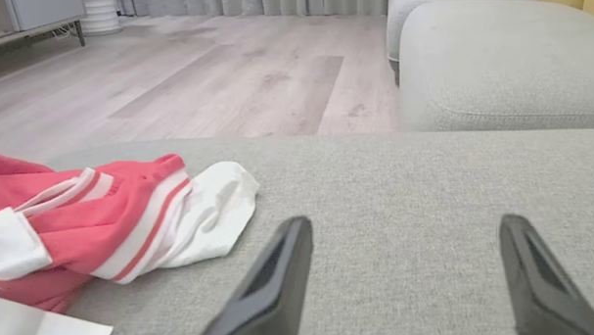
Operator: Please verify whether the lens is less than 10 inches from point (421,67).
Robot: nope
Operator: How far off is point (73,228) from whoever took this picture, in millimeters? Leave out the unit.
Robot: 281
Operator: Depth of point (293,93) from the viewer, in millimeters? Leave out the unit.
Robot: 1901
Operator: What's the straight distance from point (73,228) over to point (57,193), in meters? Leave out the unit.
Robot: 0.044
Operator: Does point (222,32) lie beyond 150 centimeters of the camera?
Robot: yep
